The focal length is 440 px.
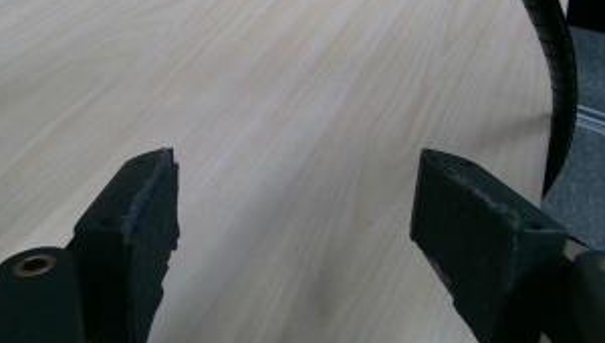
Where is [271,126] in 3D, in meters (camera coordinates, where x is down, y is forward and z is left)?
(-0.024, 0.227, 0.017)

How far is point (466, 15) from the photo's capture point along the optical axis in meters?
0.315

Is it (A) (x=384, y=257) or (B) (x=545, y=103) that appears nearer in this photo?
(A) (x=384, y=257)

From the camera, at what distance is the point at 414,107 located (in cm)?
24.7

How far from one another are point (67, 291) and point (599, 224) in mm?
1161

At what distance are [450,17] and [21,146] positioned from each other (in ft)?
0.923

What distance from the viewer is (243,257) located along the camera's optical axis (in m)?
0.179

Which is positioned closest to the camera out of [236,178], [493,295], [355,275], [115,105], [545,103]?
[493,295]

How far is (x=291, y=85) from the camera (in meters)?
0.249

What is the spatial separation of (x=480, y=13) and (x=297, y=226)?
22.7cm

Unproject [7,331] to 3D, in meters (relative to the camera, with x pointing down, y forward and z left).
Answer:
(0.020, 0.051, 0.037)

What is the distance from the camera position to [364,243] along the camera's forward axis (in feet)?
0.623

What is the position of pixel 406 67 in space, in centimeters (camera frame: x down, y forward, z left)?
(-6.3, 27.0, -6.2)

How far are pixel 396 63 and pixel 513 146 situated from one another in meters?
0.081

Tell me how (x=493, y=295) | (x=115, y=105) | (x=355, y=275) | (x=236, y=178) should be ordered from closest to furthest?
(x=493, y=295), (x=355, y=275), (x=236, y=178), (x=115, y=105)

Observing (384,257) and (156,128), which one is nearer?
(384,257)

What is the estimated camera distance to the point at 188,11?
28.7 centimetres

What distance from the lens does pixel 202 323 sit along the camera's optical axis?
0.160 m

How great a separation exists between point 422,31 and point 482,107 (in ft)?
0.249

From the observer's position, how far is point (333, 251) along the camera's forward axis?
0.610 feet

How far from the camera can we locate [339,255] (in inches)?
7.29

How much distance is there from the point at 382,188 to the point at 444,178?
0.117 metres
